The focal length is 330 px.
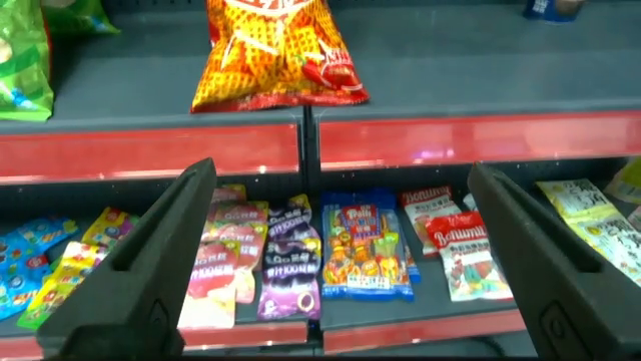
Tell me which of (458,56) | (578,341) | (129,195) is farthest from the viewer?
(129,195)

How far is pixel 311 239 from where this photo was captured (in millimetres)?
621

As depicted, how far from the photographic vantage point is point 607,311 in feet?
0.228

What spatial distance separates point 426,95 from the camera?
0.288 metres

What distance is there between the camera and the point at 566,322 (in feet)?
0.256

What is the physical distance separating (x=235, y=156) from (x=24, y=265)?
0.610 metres

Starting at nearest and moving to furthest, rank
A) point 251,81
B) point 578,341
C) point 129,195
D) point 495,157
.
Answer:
point 578,341 → point 251,81 → point 495,157 → point 129,195

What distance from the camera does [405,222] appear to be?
0.677 m

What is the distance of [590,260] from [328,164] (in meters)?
0.199

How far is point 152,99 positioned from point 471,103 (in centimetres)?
27.1

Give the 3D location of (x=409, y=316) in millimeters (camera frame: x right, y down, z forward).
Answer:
(148, 212, 543)

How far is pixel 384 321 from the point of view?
53.7 centimetres

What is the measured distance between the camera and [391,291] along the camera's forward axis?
54.7cm

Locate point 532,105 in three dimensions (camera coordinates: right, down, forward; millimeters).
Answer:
(176, -67, 271)

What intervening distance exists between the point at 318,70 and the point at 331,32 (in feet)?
0.121

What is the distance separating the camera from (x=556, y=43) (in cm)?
37.9

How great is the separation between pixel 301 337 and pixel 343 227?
20.2 centimetres

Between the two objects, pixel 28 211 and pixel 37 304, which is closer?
pixel 37 304

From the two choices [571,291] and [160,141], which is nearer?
[571,291]

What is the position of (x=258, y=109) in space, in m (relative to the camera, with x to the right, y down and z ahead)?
(-0.049, -0.063, 0.270)

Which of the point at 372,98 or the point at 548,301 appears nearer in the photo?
the point at 548,301

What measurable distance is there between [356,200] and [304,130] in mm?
419

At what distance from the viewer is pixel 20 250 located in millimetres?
623
